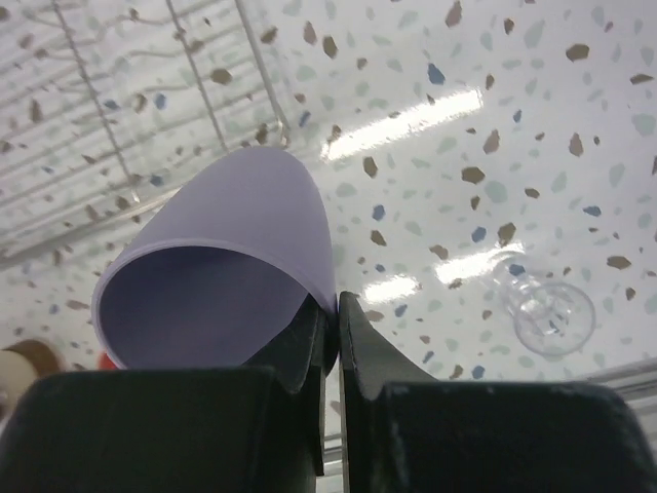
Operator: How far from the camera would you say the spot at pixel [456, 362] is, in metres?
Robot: 0.421
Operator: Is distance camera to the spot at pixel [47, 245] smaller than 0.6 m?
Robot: yes
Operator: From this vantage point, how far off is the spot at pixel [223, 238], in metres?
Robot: 0.111
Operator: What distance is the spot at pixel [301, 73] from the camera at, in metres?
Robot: 0.391
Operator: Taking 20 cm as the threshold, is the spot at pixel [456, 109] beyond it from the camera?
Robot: yes
